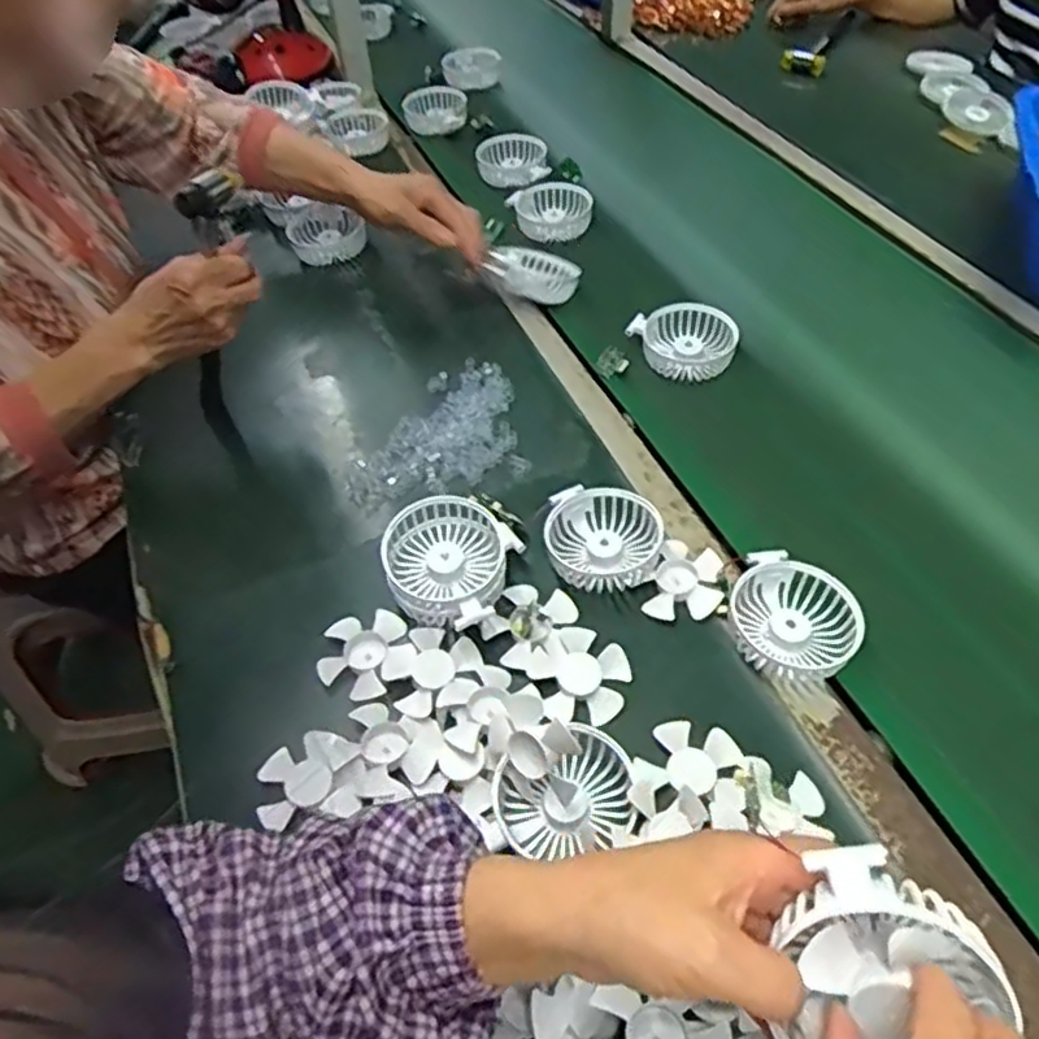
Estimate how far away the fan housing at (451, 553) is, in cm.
59.7
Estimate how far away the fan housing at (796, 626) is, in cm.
56.8
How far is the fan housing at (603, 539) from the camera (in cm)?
62.0
